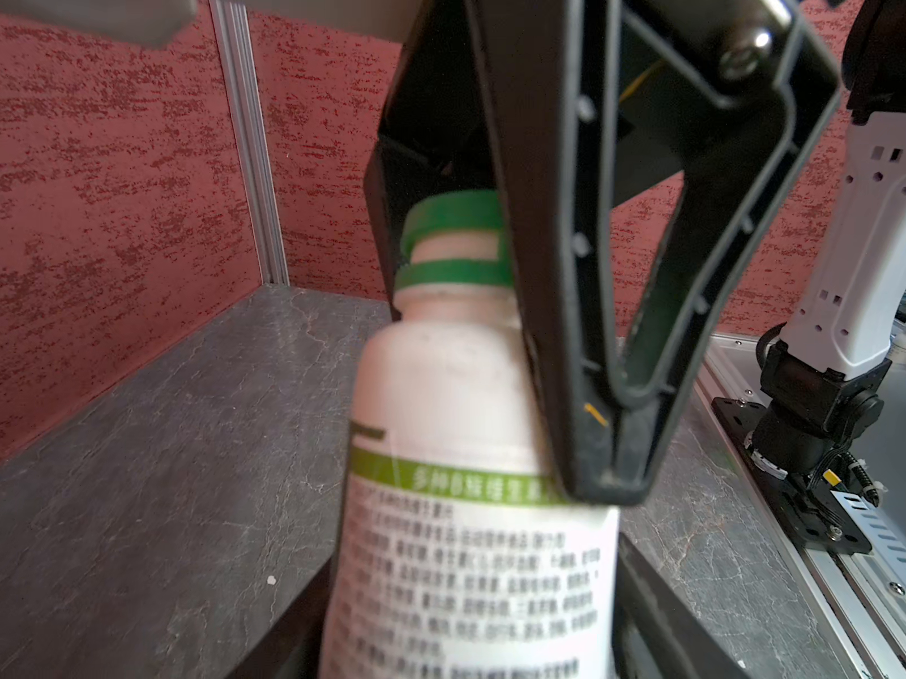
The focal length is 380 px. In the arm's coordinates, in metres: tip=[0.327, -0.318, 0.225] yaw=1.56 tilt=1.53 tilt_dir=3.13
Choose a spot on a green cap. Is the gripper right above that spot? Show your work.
Green cap: at (450, 227)
Spot straight below the gripper: (480, 558)
Offset right in the image ≈ -0.010 m
Offset up in the image ≈ 0.007 m
Image right, in the arm's axes = (cos(yaw), sin(yaw)) = (cos(1.56), sin(1.56)) = (0.011, 1.000)
Image up, in the arm's axes = (-sin(yaw), cos(yaw)) = (-1.000, 0.011)
Move = offset right × image right + offset up × image up = -0.010 × (0.011, 1.000) + 0.007 × (-1.000, 0.011) = (-0.007, -0.010) m
New position = tip + move = (0.327, -0.318) + (-0.007, -0.010) = (0.320, -0.328) m
Length of the move = √((-0.007)² + (-0.010)²) = 0.012 m
Lined up (within 0.02 m)? 0.012 < 0.02, so yes
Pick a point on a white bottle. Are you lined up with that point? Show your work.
White bottle: at (474, 412)
Spot straight below the gripper: (480, 558)
Offset right in the image ≈ -0.005 m
Offset up in the image ≈ -0.017 m (as if seen from straight overhead; perspective puts the point's pixel above the landing spot)
Image right, in the arm's axes = (cos(yaw), sin(yaw)) = (cos(1.56), sin(1.56)) = (0.011, 1.000)
Image up, in the arm's axes = (-sin(yaw), cos(yaw)) = (-1.000, 0.011)
Move = offset right × image right + offset up × image up = -0.005 × (0.011, 1.000) + (-0.017) × (-1.000, 0.011) = (0.017, -0.005) m
New position = tip + move = (0.327, -0.318) + (0.017, -0.005) = (0.344, -0.323) m
Length of the move = √(0.017² + (-0.005)²) = 0.018 m
Lined up (within 0.02 m)? 0.018 < 0.02, so yes
